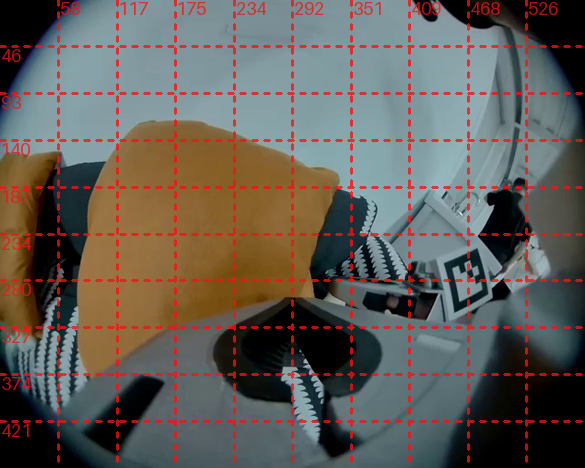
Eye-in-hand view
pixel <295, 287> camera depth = 157 mm
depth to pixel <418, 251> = 605 mm
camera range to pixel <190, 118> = 197 mm
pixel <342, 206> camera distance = 386 mm
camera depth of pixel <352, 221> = 412 mm
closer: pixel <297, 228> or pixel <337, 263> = pixel <297, 228>
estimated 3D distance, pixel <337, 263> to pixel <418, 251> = 543 mm
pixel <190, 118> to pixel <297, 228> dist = 320 mm
